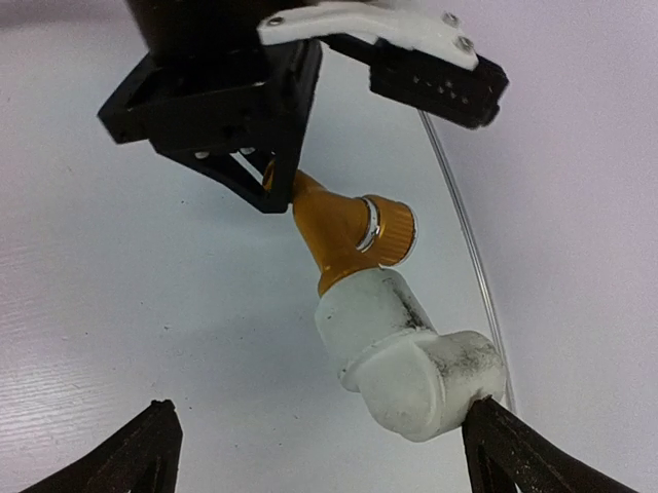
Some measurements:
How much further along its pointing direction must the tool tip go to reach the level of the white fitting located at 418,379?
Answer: Approximately 1.2 centimeters
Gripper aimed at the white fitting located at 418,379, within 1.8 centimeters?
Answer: No
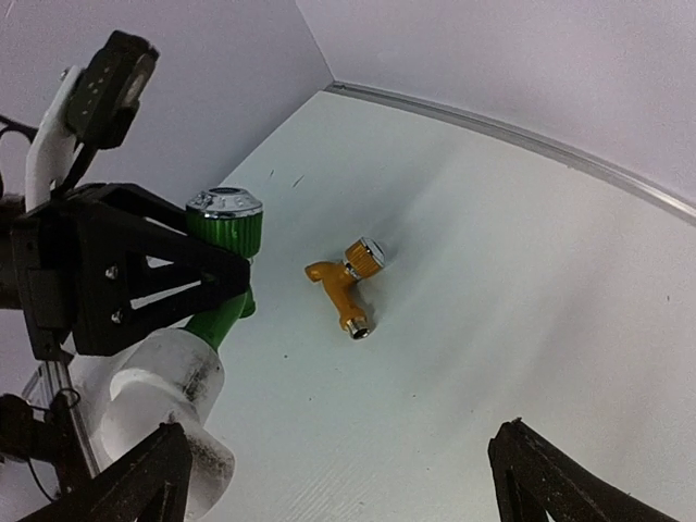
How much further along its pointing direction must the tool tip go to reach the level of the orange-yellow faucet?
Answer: Approximately 28.1 centimeters
